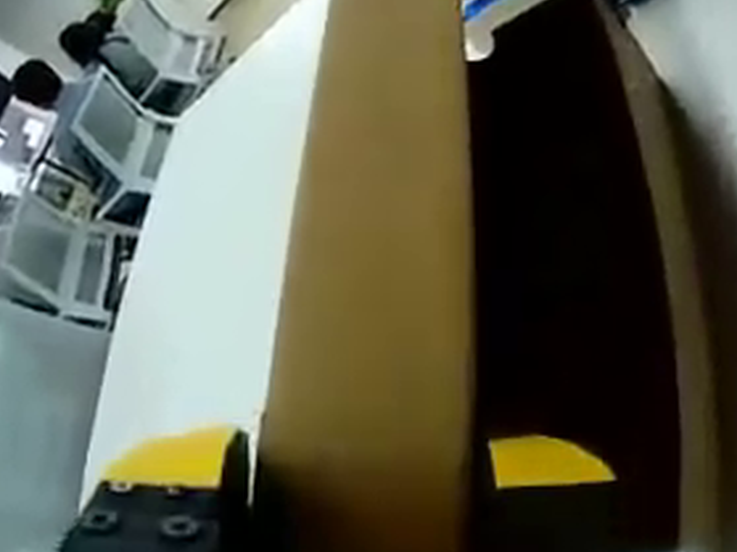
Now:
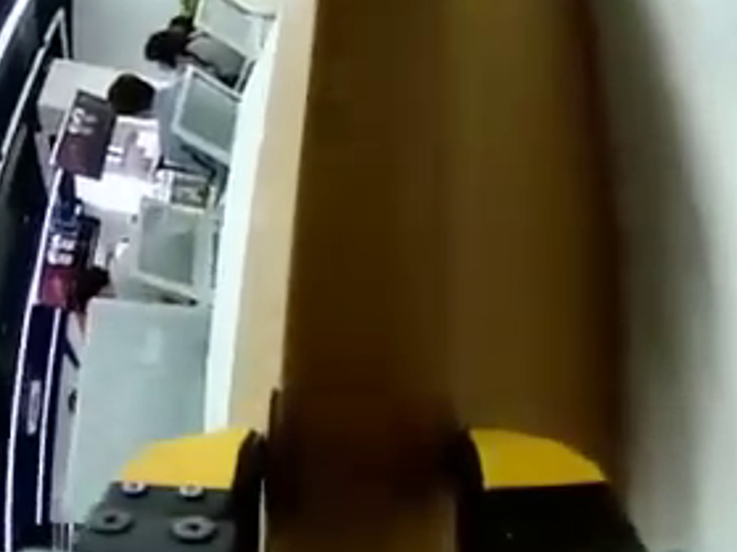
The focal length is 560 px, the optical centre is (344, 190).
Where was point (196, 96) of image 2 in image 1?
[102, 99]
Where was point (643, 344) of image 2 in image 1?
out of view
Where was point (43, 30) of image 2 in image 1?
out of view
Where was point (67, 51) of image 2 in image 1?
out of view
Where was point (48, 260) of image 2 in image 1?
out of view
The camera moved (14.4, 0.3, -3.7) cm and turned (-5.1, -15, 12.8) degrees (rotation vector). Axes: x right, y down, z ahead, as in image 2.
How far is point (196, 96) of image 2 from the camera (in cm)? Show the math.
Same point in image 1: (102, 99)
Lens distortion: too large to triangulate
Estimated depth ≈ 241.0 cm
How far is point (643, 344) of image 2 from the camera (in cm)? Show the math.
Same point in image 1: out of view, so can't triangulate
Estimated depth ≈ 15.2 cm
